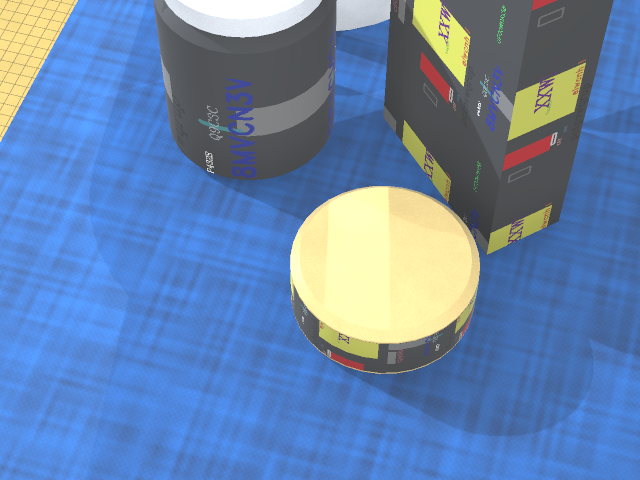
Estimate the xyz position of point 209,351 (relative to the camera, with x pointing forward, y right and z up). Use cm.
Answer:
(62.8, -5.0, -5.1)

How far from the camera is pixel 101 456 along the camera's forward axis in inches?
23.54

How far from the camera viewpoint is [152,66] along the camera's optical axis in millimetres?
728

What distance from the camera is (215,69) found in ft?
2.018

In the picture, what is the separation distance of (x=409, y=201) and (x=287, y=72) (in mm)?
81

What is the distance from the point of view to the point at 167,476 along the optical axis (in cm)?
59.3

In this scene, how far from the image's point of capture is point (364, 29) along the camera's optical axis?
2.443 feet

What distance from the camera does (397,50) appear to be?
65.7cm

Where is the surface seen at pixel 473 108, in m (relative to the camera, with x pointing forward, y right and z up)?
(0.607, 0.067, 0.058)

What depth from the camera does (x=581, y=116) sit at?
60.5 cm

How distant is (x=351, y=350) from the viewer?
60.6cm

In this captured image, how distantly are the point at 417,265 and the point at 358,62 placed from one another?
0.521ft

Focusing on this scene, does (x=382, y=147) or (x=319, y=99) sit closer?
(x=319, y=99)

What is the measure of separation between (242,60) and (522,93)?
0.411 feet

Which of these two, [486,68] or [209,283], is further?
[209,283]

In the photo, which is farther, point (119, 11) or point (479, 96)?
point (119, 11)

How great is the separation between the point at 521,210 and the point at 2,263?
24.6 centimetres

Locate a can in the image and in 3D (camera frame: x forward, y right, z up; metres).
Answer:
(384, 279), at (0.609, 0.028, -0.017)
